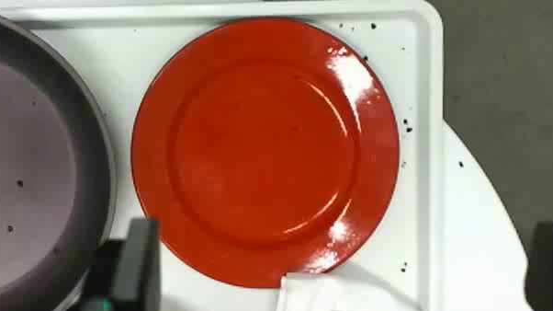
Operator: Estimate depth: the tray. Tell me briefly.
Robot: That's 26.2 inches.
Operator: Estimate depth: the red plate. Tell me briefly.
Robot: That's 25.5 inches.
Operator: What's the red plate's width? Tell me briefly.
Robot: About 10.0 inches, judging by the image.
